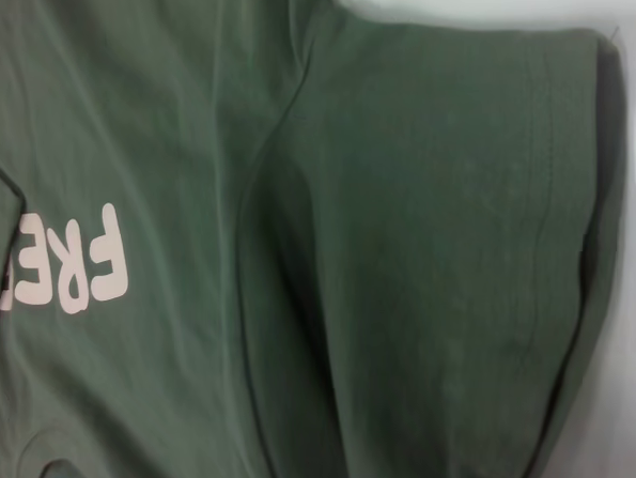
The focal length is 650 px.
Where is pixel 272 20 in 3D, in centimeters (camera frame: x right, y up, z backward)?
(-1.6, 7.8, -23.2)

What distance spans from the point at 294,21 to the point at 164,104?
0.088 metres

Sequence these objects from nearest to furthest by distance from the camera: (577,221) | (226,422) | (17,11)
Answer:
(577,221)
(226,422)
(17,11)

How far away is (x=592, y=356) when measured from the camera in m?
0.181

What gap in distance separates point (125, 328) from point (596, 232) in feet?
0.752

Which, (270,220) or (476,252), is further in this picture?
(270,220)

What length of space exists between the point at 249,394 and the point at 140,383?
0.109 metres

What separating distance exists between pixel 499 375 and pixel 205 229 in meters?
0.138

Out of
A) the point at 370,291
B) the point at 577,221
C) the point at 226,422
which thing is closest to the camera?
the point at 577,221

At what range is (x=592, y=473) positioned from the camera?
0.183 m

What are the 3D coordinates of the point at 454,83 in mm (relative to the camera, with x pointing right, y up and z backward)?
(41, 46, -194)

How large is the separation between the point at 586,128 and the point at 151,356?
22.0cm

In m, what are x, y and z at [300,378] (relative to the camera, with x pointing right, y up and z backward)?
(-0.006, -0.049, -0.227)

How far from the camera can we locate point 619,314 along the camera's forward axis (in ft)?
0.574

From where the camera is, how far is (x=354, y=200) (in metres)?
0.215

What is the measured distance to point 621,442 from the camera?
0.177 m

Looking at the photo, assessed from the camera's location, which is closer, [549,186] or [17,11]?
[549,186]

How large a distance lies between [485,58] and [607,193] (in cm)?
5.1

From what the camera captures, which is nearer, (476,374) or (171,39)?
(476,374)

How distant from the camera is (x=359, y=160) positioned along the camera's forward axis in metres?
0.214

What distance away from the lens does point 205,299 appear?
10.96 inches

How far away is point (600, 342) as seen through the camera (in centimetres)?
17.9

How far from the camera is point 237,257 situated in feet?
0.742
